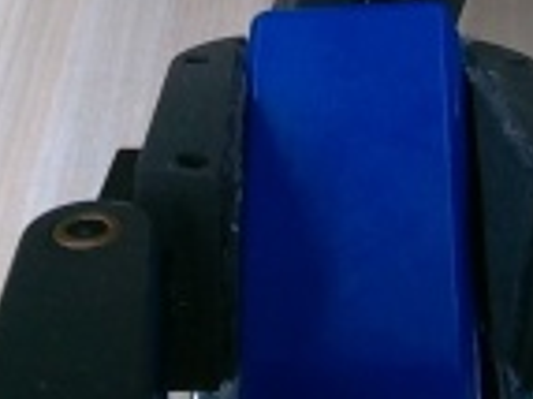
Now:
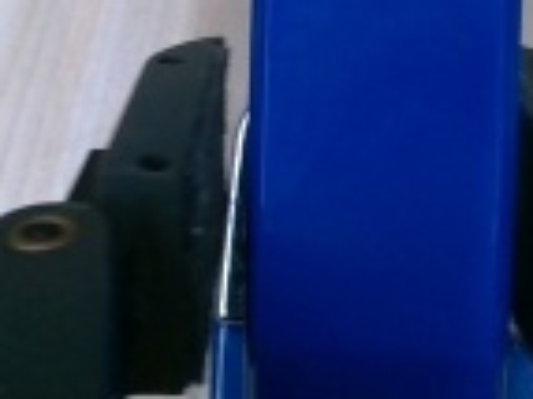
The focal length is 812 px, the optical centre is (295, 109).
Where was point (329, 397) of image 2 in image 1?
moved
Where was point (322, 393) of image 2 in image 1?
moved
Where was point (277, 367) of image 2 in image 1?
on the gripper
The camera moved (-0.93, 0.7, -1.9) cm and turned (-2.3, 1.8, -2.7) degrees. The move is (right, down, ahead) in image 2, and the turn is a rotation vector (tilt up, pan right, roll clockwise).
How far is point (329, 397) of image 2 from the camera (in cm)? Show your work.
In image 1: it moved, so can't triangulate
Depth ≈ 7.6 cm
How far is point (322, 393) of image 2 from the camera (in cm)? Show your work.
In image 1: it moved, so can't triangulate
Depth ≈ 7.6 cm
